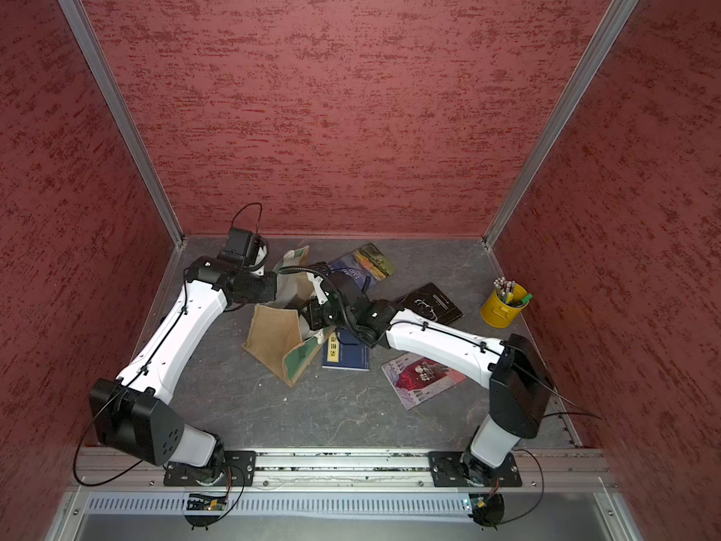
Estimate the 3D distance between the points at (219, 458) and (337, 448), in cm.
27.9
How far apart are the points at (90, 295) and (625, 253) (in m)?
1.244
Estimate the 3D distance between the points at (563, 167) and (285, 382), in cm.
96.8
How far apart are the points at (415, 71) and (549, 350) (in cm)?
86.4
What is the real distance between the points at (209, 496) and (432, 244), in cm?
102.3
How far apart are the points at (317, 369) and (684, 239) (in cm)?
82.1
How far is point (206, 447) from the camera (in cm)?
63.1
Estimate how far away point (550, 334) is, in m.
0.953
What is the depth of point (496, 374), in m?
0.449
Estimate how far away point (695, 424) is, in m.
0.586
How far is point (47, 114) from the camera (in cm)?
67.0
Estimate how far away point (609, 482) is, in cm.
75.3
